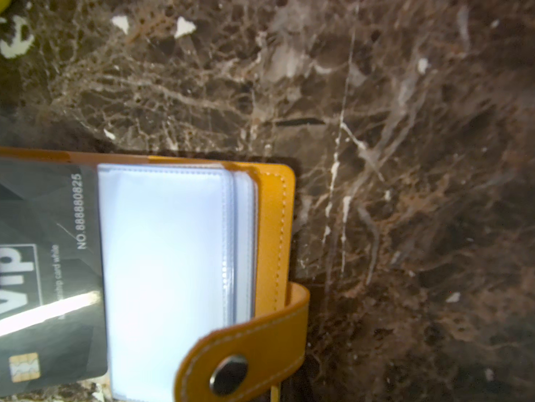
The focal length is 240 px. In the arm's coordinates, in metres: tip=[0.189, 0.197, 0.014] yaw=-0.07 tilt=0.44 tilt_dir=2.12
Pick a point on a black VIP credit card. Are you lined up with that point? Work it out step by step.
Black VIP credit card: pixel (19, 207)
Where the gripper would land: (277, 356)
Error right in the picture ≈ -0.087 m
Error up in the picture ≈ 0.058 m
Picture right, in the arm's axes = (cos(yaw), sin(yaw)) = (cos(-0.07), sin(-0.07)) = (0.998, -0.070)
Picture up, in the arm's axes = (-sin(yaw), cos(yaw)) = (0.070, 0.998)
Move = error right * picture right + error up * picture up = -0.087 * (0.998, -0.070) + 0.058 * (0.070, 0.998) = (-0.083, 0.064) m
Goal = tip + move = (0.189, 0.197) + (-0.083, 0.064) = (0.106, 0.261) m
Length of the move = sqrt((-0.083)^2 + 0.064^2) = 0.105 m
Lined up (within 0.02 m)? 0.105 >= 0.02, so no
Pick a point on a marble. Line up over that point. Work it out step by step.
Marble: pixel (441, 115)
Where the gripper would land: (277, 356)
Error right in the picture ≈ 0.052 m
Error up in the picture ≈ 0.084 m
Picture right, in the arm's axes = (cos(yaw), sin(yaw)) = (cos(-0.07), sin(-0.07)) = (0.998, -0.070)
Picture up, in the arm's axes = (-sin(yaw), cos(yaw)) = (0.070, 0.998)
Move = error right * picture right + error up * picture up = 0.052 * (0.998, -0.070) + 0.084 * (0.070, 0.998) = (0.058, 0.080) m
Goal = tip + move = (0.189, 0.197) + (0.058, 0.080) = (0.247, 0.277) m
Length of the move = sqrt(0.058^2 + 0.080^2) = 0.099 m
Lined up before moving (within 0.02 m)? 0.099 >= 0.02, so no
